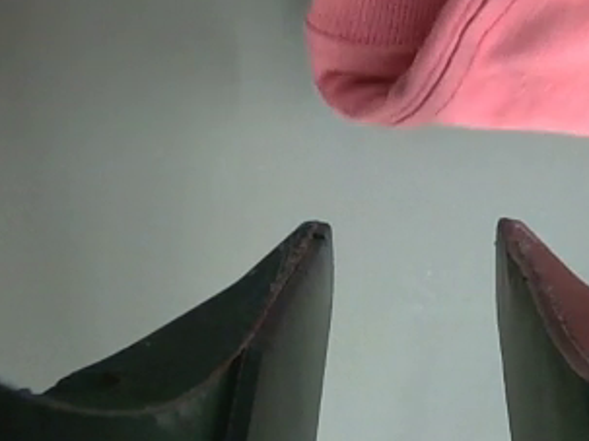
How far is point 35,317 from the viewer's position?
223mm

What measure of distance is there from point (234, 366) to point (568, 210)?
15.1 centimetres

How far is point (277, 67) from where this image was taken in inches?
6.52

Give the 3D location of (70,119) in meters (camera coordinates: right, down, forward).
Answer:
(-0.048, -0.022, 0.173)

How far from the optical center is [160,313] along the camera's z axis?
22.6 centimetres

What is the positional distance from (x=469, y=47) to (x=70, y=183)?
0.099 metres

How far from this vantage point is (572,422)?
72 millimetres

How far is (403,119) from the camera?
15.3cm

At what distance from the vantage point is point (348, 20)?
5.76 inches

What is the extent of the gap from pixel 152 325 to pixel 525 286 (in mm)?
146

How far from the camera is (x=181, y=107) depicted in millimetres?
173

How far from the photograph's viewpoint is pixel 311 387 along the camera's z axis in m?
0.123

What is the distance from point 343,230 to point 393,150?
0.099 feet

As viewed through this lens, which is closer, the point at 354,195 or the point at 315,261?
the point at 315,261

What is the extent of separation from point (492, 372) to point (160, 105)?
0.157m

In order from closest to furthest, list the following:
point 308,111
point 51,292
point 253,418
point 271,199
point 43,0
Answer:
point 253,418
point 43,0
point 308,111
point 271,199
point 51,292

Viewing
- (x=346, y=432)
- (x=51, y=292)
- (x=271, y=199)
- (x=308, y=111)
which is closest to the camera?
(x=308, y=111)

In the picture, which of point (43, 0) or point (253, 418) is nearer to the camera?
point (253, 418)

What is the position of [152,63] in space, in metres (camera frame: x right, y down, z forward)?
(-0.030, -0.033, 0.163)

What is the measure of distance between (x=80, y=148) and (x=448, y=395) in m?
0.160

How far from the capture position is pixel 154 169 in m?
0.186

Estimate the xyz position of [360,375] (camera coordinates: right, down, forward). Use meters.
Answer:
(0.022, 0.051, 0.258)

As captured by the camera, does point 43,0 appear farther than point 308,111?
No
